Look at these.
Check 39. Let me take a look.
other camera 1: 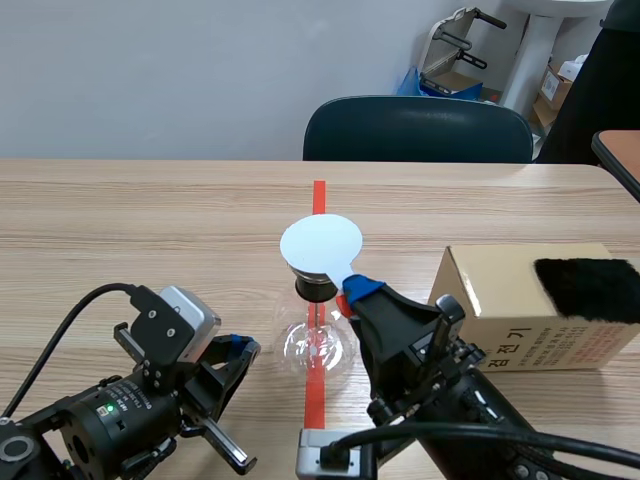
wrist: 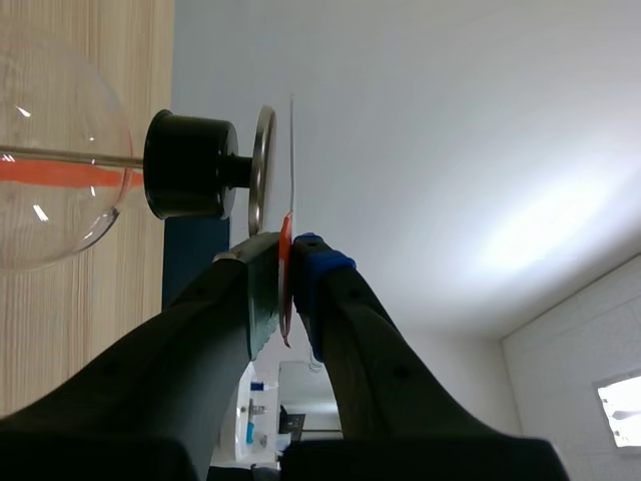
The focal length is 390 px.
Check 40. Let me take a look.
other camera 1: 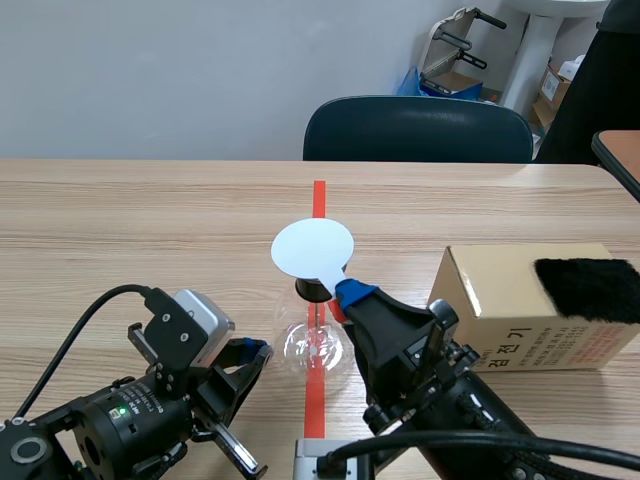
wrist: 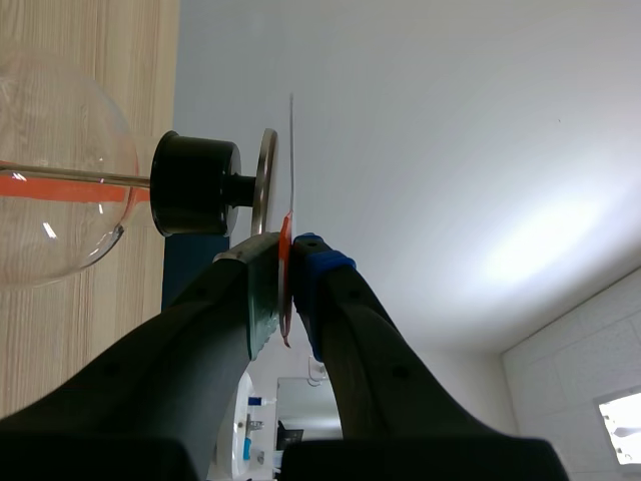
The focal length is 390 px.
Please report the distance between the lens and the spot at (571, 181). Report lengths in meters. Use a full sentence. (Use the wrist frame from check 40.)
Relative to the camera, the spot at (571, 181) sits at a depth of 1.40m.

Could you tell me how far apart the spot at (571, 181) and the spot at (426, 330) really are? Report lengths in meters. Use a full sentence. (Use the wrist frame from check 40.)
As the crow flies, the spot at (571, 181) to the spot at (426, 330) is 1.35m.

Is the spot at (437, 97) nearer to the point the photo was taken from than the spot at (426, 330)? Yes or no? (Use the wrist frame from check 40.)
yes

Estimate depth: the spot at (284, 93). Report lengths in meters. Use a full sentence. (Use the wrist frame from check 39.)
From where the picture was taken, the spot at (284, 93) is about 1.12m away.

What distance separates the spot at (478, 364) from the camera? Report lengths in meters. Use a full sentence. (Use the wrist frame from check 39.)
Looking through the camera, the spot at (478, 364) is about 2.73m away.

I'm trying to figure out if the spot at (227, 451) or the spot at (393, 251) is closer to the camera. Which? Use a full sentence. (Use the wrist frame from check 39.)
Weighing the spot at (227, 451) against the spot at (393, 251) for camera distance, the nearer is the spot at (393, 251).

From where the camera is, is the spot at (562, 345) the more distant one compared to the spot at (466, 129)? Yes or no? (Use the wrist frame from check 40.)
yes

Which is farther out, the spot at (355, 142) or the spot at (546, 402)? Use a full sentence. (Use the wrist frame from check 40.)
Comparing the spot at (546, 402) and the spot at (355, 142), the more distant object is the spot at (546, 402).

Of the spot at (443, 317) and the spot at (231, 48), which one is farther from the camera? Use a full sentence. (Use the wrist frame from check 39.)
Ranking the spot at (231, 48) and the spot at (443, 317) by depth, the farther comes out as the spot at (443, 317).

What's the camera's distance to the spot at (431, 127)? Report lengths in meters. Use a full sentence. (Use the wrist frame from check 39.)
From the look of it, the spot at (431, 127) is 1.24m from the camera.

